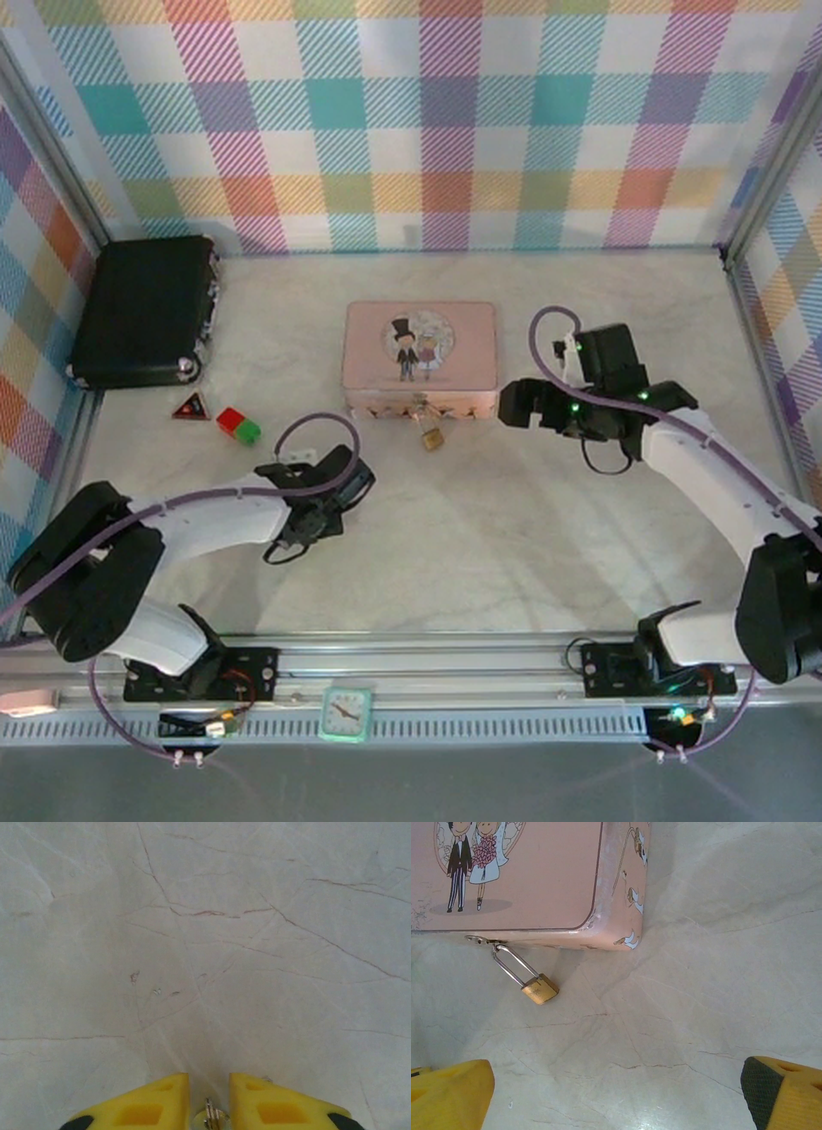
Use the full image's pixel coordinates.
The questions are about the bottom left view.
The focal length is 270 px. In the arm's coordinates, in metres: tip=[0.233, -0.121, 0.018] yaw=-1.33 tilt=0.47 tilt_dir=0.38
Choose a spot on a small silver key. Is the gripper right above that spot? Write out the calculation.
Small silver key: at (212, 1123)
Going straight down, the gripper lands at: (209, 1084)
Offset right in the image ≈ 0.001 m
Offset up in the image ≈ -0.014 m
Image right, in the arm's axes = (cos(yaw), sin(yaw)) = (cos(-1.33), sin(-1.33)) = (0.238, -0.971)
Image up, in the arm's axes = (-sin(yaw), cos(yaw)) = (0.971, 0.238)
Move = offset right × image right + offset up × image up = 0.001 × (0.238, -0.971) + (-0.014) × (0.971, 0.238) = (-0.013, -0.004) m
Target = tip + move = (0.233, -0.121) + (-0.013, -0.004) = (0.220, -0.125) m
Distance to move = √((-0.013)² + (-0.004)²) = 0.014 m
Lined up (within 0.02 m)? 0.014 < 0.02, so yes
